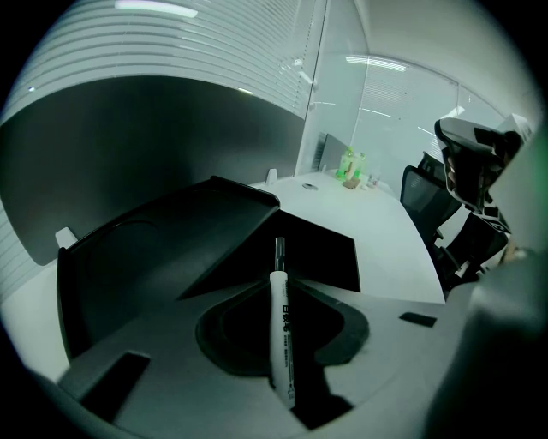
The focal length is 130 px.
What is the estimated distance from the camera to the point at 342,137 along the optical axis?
1014mm

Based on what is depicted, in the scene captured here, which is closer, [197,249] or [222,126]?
[197,249]

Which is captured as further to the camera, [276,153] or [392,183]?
[392,183]

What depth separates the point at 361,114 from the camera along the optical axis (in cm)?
111.6

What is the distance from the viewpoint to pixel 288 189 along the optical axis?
0.44 m

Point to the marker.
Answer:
(282, 334)

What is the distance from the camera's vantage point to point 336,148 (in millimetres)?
860

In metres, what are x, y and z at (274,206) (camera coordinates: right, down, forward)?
(-0.001, -0.014, 0.177)

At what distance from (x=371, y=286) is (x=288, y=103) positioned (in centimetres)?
56.3

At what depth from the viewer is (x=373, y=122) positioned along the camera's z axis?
1069 millimetres

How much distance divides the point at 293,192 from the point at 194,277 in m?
0.39

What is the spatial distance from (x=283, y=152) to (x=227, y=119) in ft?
0.81

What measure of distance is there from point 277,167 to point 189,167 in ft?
0.99

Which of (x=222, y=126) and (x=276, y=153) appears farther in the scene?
(x=276, y=153)

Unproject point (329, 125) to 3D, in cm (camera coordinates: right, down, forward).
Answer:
(34.2, -57.8, 68.7)

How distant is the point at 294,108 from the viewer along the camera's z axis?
1.317ft

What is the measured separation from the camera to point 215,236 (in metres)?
0.11

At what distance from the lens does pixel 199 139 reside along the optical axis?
20.6cm
